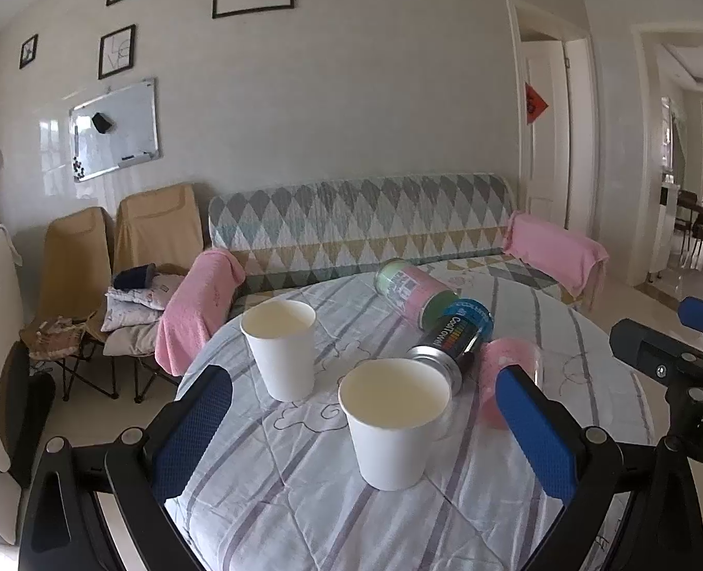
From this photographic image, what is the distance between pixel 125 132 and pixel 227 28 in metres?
0.74

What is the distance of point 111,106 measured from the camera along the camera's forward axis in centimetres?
110.7

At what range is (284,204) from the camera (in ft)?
4.58

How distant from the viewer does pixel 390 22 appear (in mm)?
1263

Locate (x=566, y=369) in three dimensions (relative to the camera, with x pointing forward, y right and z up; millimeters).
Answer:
(295, 244, -98)

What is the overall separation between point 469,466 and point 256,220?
1326mm

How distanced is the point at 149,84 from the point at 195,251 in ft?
3.04

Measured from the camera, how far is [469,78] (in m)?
1.47

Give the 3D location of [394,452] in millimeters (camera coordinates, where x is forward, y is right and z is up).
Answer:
(176, 26, -103)

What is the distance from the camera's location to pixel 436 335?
0.30 meters

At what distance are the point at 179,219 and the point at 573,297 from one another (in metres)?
1.83

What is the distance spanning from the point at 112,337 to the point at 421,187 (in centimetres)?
158.4

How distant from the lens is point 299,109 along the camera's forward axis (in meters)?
1.38

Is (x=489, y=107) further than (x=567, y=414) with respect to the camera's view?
Yes

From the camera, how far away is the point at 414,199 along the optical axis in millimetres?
1493

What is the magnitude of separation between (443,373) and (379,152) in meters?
1.49

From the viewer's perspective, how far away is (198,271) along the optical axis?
1.09m

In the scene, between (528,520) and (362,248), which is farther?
(362,248)

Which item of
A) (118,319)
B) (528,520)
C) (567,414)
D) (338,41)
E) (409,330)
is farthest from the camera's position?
(338,41)

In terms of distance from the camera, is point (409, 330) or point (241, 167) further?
point (241, 167)

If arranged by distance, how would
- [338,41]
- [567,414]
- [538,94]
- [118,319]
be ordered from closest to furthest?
[567,414], [118,319], [338,41], [538,94]

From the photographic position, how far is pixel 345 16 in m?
1.21

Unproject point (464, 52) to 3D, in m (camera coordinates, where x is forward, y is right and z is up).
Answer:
(1.394, 0.641, 1.343)
